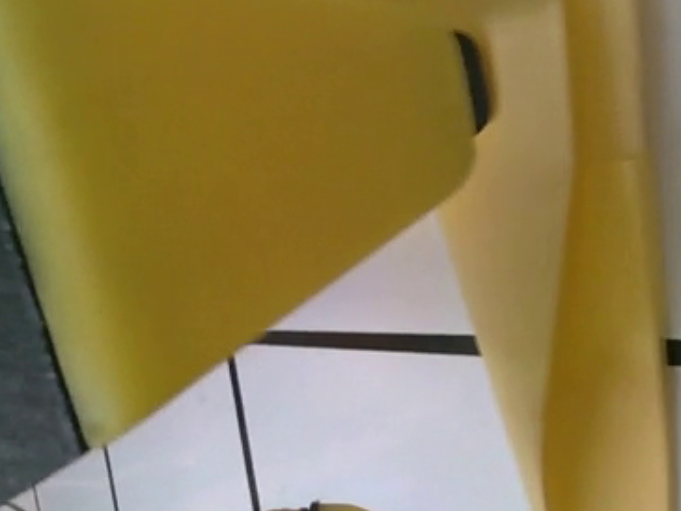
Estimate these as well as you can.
extra camera distance point x=79, y=497 compared to point x=27, y=286:
258 millimeters
direct distance point x=79, y=497–the paper at x=594, y=308:
259 millimeters
viewer distance to the paper at x=594, y=308:
118 millimeters
point x=547, y=144 depth estimate:
119 millimeters
distance camera to point x=558, y=97:
116 millimeters
d(point x=625, y=19, point x=27, y=286):
93 millimeters
distance camera to point x=571, y=109:
115 millimeters
